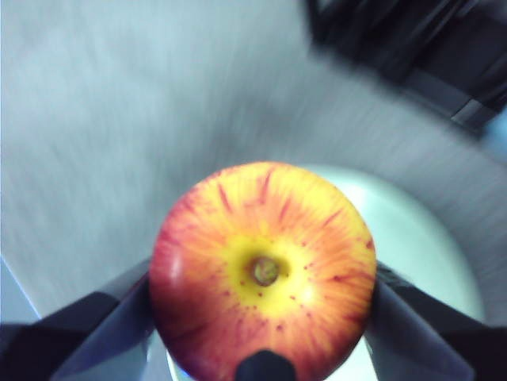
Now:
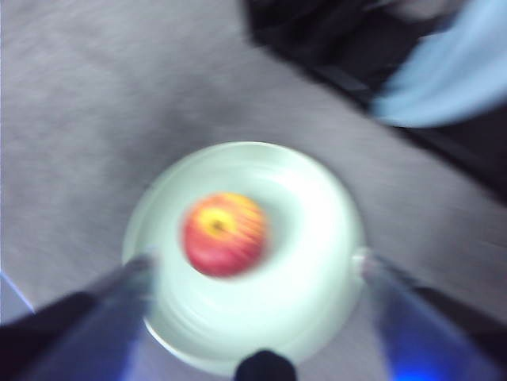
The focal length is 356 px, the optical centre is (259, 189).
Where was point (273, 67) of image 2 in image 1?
[344, 81]
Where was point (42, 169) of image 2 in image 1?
[75, 195]
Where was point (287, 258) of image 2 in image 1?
hidden
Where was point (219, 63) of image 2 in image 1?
[278, 76]
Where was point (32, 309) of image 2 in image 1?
hidden
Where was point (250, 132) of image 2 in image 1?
[313, 161]
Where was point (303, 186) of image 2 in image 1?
[381, 236]
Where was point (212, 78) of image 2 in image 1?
[269, 93]
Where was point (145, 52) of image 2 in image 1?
[194, 64]
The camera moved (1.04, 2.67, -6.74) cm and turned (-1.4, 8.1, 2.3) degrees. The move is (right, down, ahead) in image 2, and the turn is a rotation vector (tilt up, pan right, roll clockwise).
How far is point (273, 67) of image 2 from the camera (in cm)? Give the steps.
Match in image 1: (344, 81)
Lens distortion: small
Without the rotation = (344, 81) rotated by (1.4, -8.1, -2.3) degrees = (288, 72)
Parallax in x = 288 - 273 = 15 px
Pixels from centre = 288 - 259 = 29 px
Depth = (focal length * move right - pixels from centre * move ahead) / parallax = (356 * 1.04 - 29 * (-6.74)) / 15 = (370.24 - (-195.46)) / 15 = 565.7 / 15 = 37.7 cm
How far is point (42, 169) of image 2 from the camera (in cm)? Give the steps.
Match in image 1: (75, 195)
Lens distortion: small
Without the rotation = (75, 195) rotated by (1.4, -8.1, -2.3) degrees = (6, 196)
Parallax in x = 6 - 42 = -36 px
Pixels from centre = 6 - 259 = -253 px
Depth = (focal length * move right - pixels from centre * move ahead) / parallax = (356 * 1.04 - (-253) * (-6.74)) / (-36) = (370.24 - 1705.22) / (-36) = -1334.98 / (-36) = 37.1 cm
